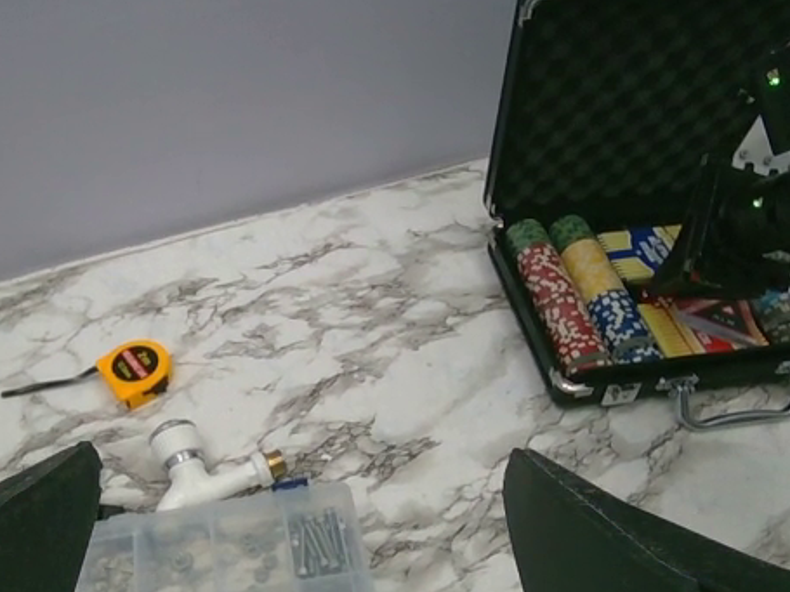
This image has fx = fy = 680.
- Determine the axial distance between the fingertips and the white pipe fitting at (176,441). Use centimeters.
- 21.4 centimeters
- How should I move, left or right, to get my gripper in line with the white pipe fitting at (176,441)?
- left
